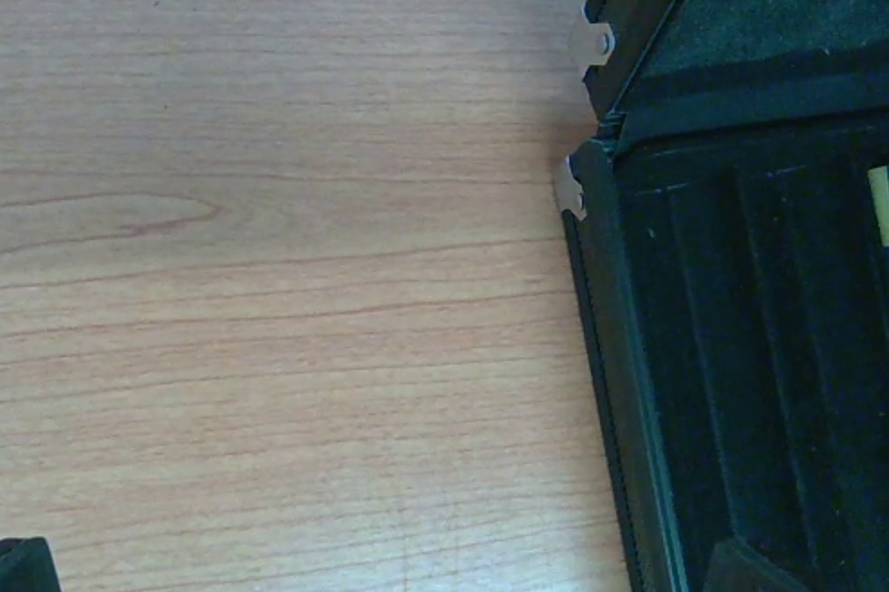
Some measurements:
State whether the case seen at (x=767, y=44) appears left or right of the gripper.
Right.
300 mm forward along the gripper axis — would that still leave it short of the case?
No.
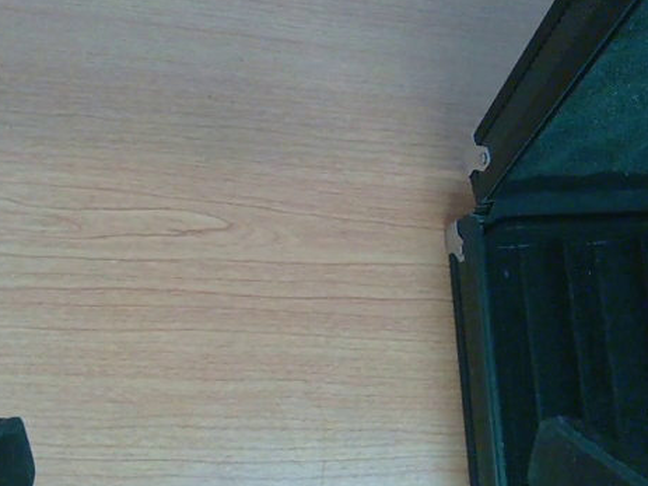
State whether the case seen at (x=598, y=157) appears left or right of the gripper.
Right.
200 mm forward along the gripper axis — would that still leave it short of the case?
No.
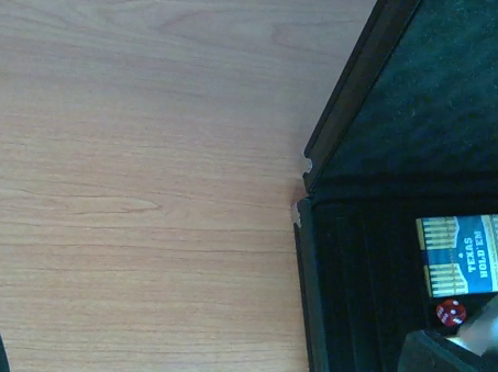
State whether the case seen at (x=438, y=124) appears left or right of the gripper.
Right.
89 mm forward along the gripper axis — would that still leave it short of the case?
Yes.
